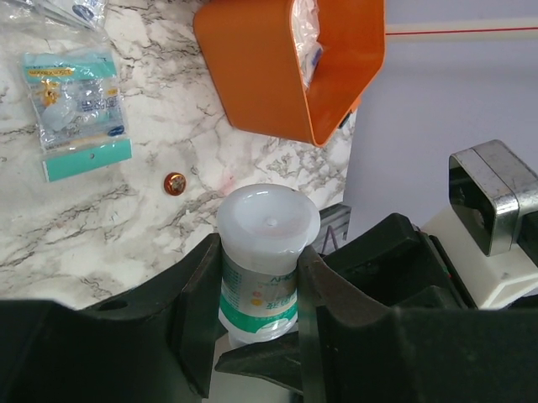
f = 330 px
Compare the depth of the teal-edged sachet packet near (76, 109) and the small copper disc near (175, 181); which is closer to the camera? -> teal-edged sachet packet
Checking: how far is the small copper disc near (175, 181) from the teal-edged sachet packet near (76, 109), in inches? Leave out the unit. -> 5
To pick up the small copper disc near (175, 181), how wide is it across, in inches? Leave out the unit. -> 1
